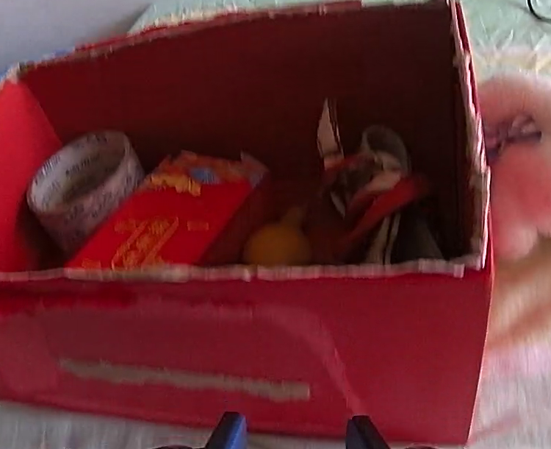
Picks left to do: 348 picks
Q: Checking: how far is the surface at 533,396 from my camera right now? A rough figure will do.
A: 9 inches
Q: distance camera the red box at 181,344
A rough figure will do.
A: 7 inches
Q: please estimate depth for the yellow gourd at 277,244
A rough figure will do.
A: 11 inches
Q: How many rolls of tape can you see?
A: One roll
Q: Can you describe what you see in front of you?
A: An open red cardboard box holds a roll of tape, a smaller red packet, a yellow object and some tangled strips, with something pink and fluffy beside it.
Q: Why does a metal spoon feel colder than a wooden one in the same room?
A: Metal conducts heat away from your hand faster than wood does.
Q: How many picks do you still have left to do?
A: 348 picks
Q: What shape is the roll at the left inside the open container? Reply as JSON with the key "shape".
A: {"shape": "ring"}
